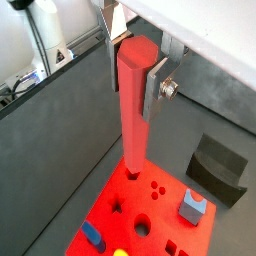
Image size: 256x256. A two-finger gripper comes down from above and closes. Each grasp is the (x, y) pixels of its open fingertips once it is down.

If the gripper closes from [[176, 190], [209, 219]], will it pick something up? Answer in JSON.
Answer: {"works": true}

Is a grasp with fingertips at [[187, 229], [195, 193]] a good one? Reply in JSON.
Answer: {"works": true}

